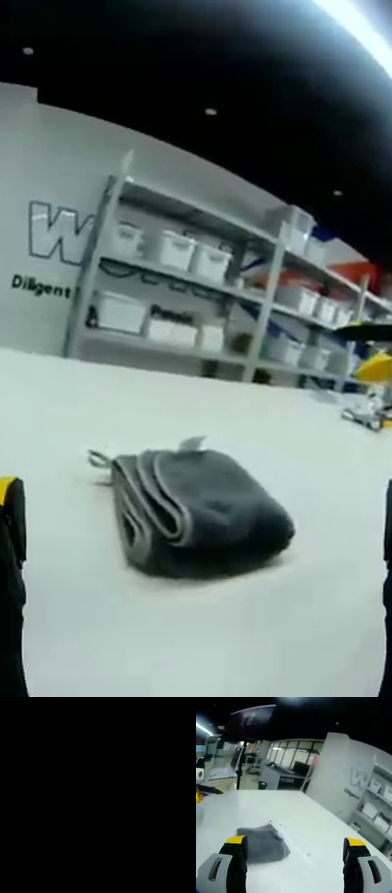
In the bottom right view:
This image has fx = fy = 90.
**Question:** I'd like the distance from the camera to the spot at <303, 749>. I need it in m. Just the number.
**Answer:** 3.80

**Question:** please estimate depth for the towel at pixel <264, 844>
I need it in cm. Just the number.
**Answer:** 25

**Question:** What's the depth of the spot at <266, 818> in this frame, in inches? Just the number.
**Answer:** 19

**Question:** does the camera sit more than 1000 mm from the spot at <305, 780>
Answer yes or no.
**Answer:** Yes.

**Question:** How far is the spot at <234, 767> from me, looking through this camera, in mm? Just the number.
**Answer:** 596

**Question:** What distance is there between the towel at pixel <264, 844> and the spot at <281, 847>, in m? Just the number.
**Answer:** 0.06

